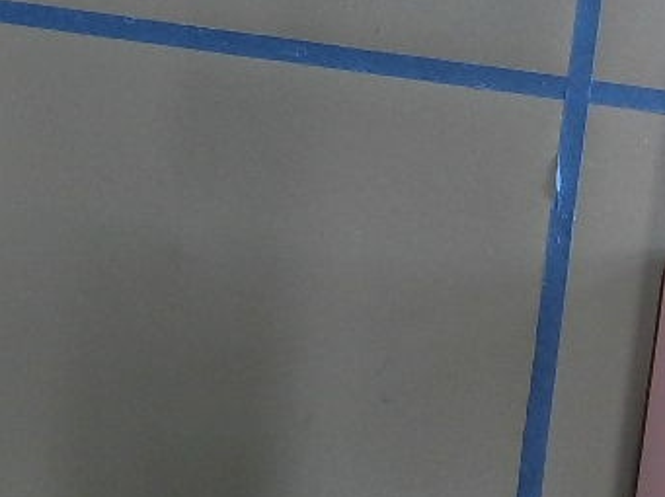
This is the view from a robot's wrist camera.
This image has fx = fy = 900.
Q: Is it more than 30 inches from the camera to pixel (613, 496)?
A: Nope.
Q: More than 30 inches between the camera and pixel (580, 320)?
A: Nope.
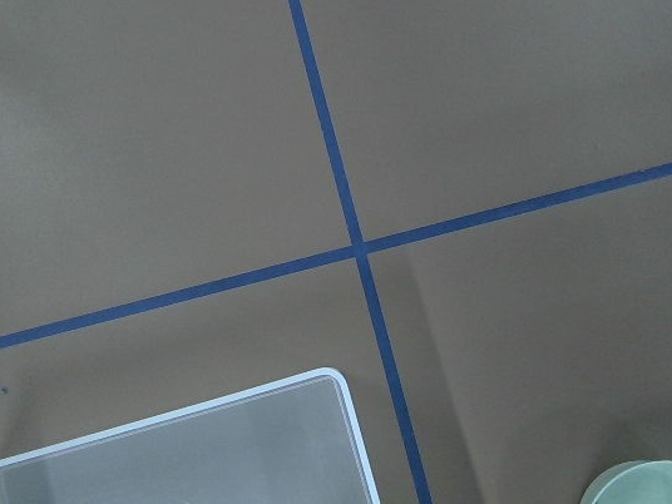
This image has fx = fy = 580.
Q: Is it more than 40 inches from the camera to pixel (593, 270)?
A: Nope.
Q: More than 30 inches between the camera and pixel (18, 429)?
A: Nope.
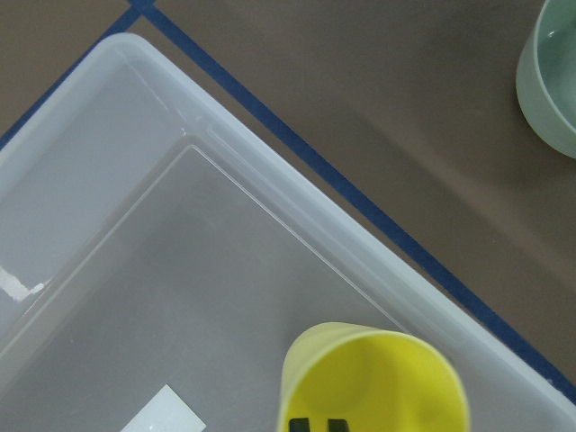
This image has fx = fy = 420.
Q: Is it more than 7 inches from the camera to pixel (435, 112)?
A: Yep.
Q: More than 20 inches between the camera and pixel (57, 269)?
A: Nope.
